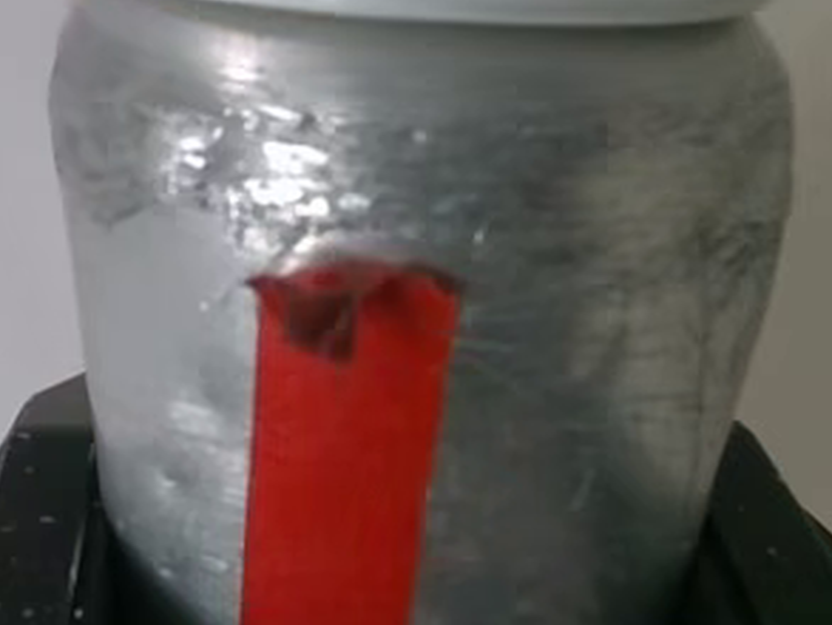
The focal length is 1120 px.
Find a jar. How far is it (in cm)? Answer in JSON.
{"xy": [430, 359], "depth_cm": 5.7}
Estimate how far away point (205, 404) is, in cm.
6.1
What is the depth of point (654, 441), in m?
0.062
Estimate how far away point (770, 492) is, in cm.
7.5
